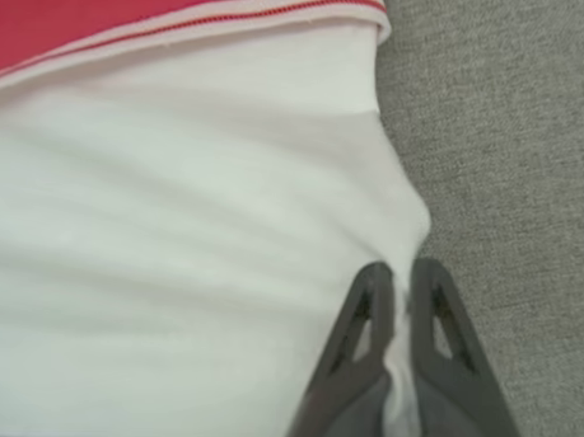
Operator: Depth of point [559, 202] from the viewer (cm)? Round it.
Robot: That's 15 centimetres.
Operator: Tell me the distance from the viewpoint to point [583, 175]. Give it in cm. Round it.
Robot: The depth is 15 centimetres.
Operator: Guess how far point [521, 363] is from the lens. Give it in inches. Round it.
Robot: Depth: 6 inches.
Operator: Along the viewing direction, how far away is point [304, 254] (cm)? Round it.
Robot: It's 14 centimetres away.
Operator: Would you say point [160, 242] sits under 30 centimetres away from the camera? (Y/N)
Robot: Y.
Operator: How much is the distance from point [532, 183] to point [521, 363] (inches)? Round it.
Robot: About 2 inches.
